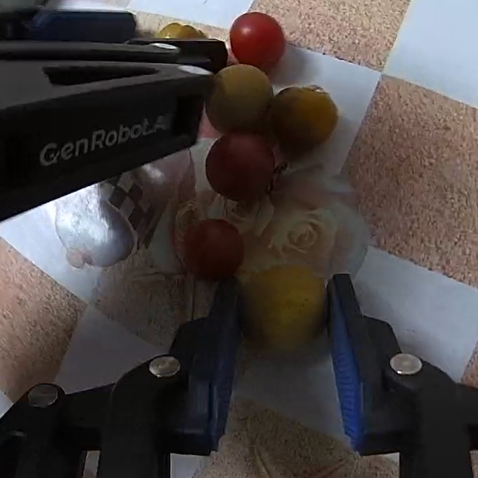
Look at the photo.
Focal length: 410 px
Estimate the brown fruit @ (304, 115)'s real width, not how big it looks in the image.
0.9 in
what depth is the red cherry tomato @ (257, 38) at
A) 5.7 in
B) 10.0 in
A
What is the distance between the camera and the brown fruit @ (304, 115)?
A) 23.3 in
B) 10.9 in
C) 5.1 in
C
